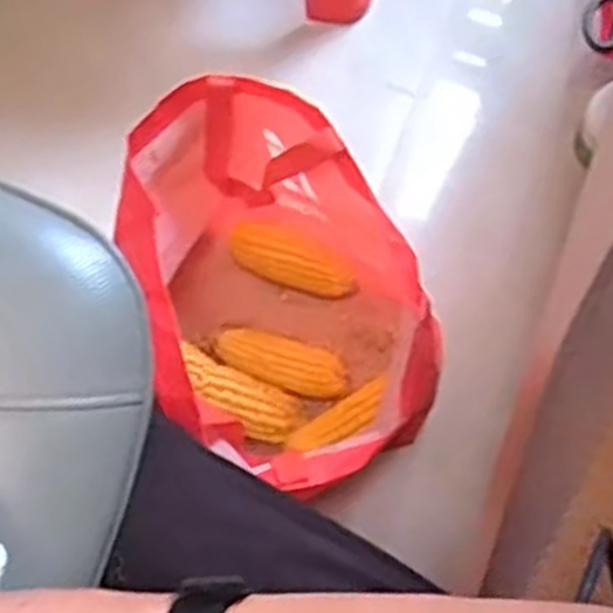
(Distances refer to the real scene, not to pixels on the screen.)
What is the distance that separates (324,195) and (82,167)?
0.29m

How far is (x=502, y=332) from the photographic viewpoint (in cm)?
102.5

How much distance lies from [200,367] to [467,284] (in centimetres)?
34.5

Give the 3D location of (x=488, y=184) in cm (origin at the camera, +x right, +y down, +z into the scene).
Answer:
(18.5, -12.4, 95.5)

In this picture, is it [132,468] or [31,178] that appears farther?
[31,178]

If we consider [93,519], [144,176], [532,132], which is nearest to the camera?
[93,519]

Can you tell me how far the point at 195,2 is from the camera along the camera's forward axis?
1018 millimetres

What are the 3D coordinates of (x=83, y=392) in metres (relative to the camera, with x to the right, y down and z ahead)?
(-0.107, 0.041, 0.436)

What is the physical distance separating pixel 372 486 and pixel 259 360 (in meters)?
0.16

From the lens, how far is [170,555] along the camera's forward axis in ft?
1.39

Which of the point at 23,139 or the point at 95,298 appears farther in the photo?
the point at 23,139

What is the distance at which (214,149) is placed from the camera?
790 millimetres

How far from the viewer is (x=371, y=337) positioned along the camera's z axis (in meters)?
0.90

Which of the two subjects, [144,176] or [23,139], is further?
[23,139]

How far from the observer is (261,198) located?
849 millimetres

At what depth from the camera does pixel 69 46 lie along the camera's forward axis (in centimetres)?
100.4

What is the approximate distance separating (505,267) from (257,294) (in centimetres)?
26.6

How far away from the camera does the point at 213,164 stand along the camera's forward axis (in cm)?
80.0

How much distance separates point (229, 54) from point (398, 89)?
0.627 ft

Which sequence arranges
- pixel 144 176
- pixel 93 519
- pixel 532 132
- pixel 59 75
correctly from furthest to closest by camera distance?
pixel 59 75 → pixel 532 132 → pixel 144 176 → pixel 93 519

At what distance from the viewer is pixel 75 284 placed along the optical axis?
44.5 cm

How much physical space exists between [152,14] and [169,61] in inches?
2.06

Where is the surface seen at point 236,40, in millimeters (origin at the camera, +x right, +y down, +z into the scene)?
(-78, -295, 1032)
